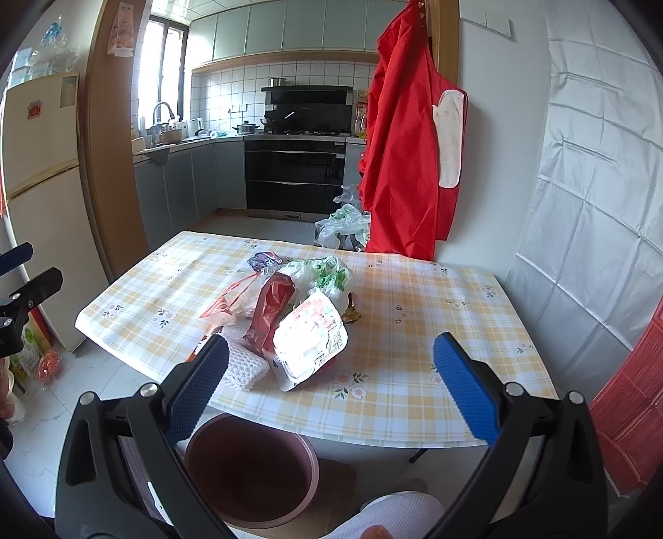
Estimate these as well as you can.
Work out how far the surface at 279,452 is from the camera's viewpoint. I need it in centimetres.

about 50.3 cm

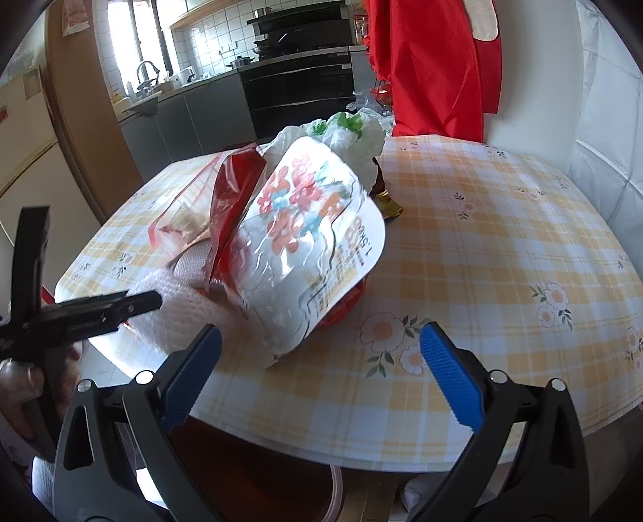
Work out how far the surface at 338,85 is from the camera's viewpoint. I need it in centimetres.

about 154.3 cm

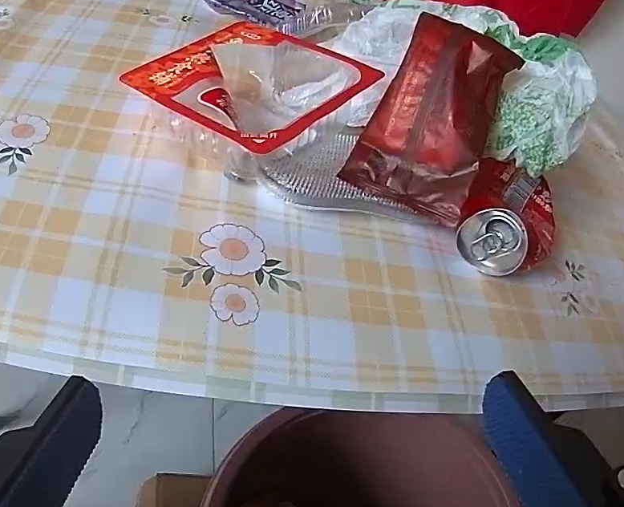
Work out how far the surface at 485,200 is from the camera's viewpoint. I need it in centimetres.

about 32.2 cm

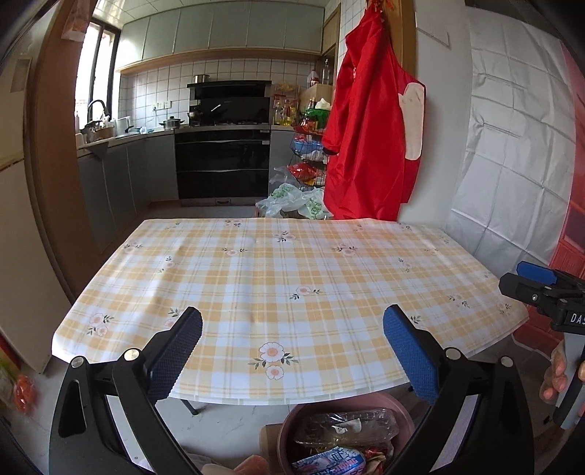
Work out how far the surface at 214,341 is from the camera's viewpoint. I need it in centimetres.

about 33.5 cm

